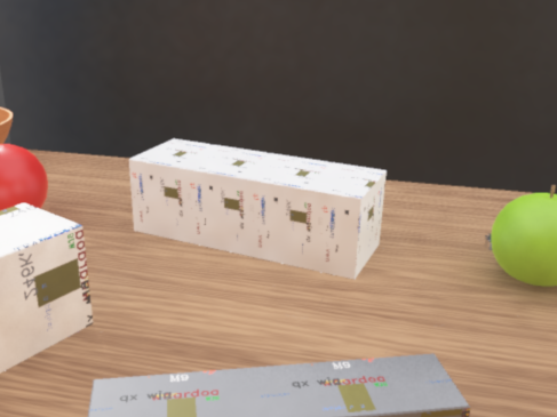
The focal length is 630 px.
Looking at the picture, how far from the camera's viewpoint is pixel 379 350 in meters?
0.424

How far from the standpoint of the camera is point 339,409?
31.2cm

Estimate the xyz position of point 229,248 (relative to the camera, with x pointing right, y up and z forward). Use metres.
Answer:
(-0.043, -0.036, 0.555)

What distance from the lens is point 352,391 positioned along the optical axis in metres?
0.325

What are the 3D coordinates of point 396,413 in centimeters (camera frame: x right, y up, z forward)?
(5.8, -10.2, 31.1)

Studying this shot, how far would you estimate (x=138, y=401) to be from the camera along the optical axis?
31.2 cm

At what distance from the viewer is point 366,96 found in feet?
3.325

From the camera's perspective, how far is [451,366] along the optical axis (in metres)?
0.410

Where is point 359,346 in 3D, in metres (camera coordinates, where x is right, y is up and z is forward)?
(0.055, -0.094, 0.427)

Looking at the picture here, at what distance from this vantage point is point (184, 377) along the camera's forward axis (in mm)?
331

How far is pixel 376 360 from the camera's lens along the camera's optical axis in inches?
13.81

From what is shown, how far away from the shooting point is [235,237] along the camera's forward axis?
0.548 metres
